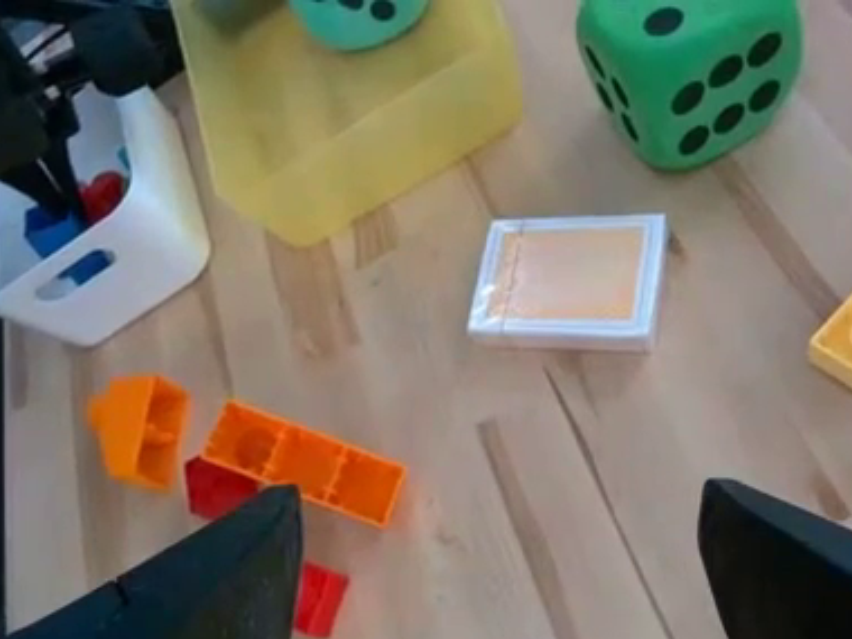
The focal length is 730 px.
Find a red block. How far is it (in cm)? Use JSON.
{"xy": [218, 489], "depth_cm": 39.4}
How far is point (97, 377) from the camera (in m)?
0.494
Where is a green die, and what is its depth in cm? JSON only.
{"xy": [691, 59], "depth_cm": 31.2}
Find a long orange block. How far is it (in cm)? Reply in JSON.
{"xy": [348, 480], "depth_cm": 36.1}
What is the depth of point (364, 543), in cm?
36.9
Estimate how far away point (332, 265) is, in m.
0.448
